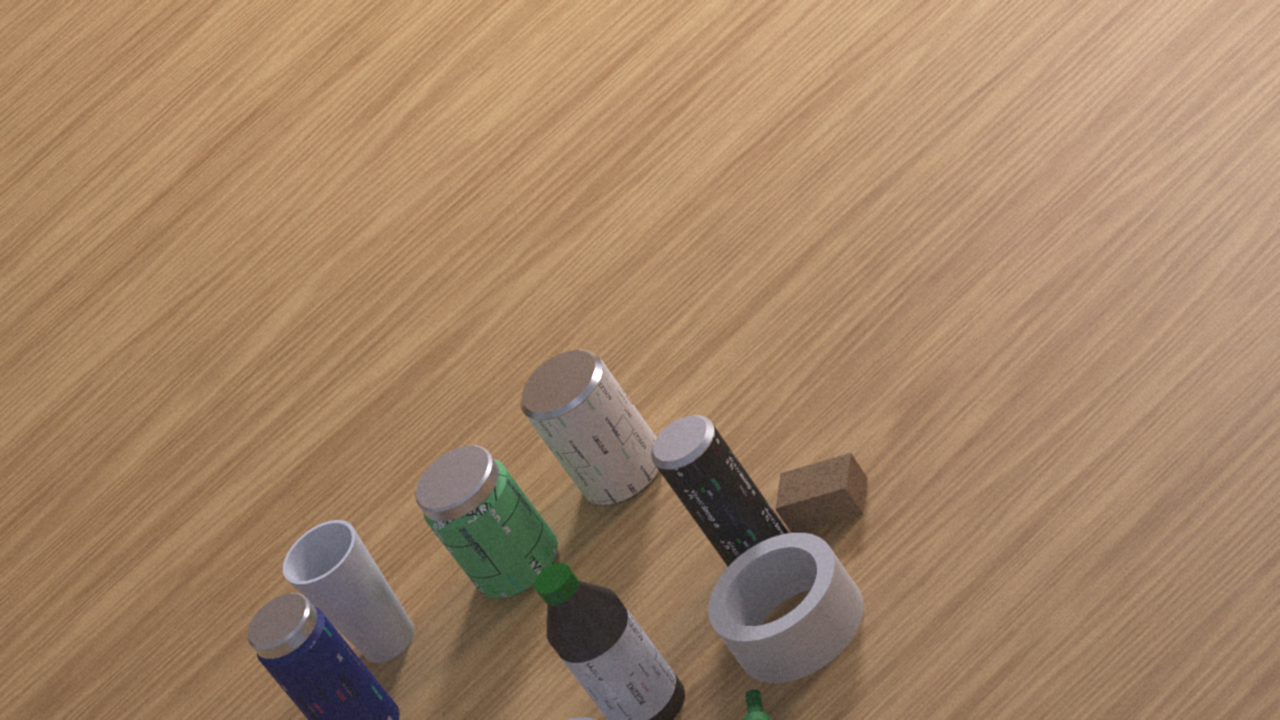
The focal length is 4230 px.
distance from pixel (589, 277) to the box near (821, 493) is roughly 0.48 m
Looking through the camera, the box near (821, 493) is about 3.18 m away.
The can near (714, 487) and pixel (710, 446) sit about 0.03 m from each other.
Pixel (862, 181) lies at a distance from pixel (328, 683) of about 0.64 m.
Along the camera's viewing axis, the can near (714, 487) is 3.14 m out.
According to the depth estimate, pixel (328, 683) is 3.22 m from the camera.
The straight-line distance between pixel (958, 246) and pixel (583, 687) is 0.51 m.
